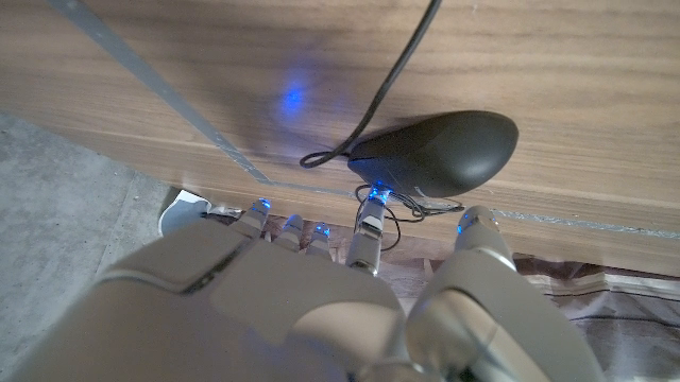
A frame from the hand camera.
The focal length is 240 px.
- the black oval mouse near (432, 159) range from camera (m): 0.135
- the black oval mouse near (432, 159) aperture needed (m): 0.048
